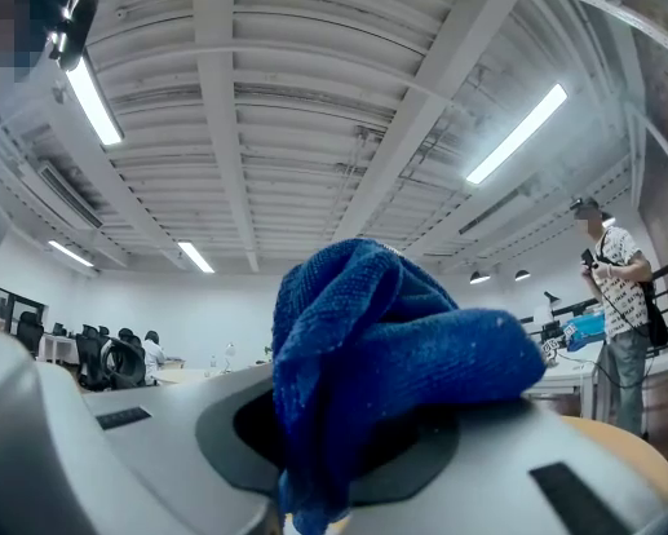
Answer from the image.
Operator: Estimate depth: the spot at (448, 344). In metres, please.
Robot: Roughly 0.07 m
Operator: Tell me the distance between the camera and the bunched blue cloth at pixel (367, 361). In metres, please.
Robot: Roughly 0.07 m
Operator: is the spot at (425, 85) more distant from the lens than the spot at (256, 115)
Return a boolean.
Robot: False
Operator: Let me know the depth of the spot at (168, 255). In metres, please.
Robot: Roughly 3.03 m
